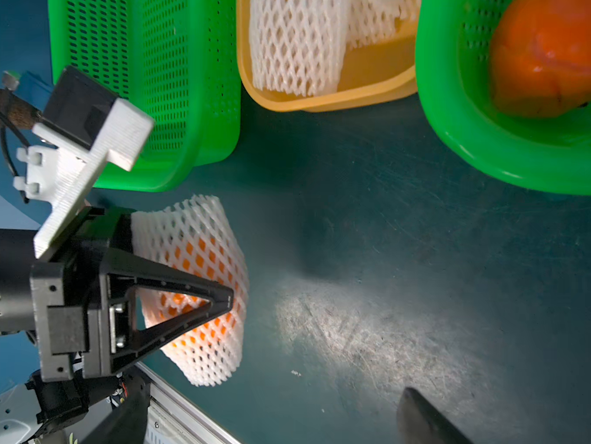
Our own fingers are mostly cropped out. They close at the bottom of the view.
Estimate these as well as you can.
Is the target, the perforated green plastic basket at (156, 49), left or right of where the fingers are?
left

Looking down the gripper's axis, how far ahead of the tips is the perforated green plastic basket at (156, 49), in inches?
15.6

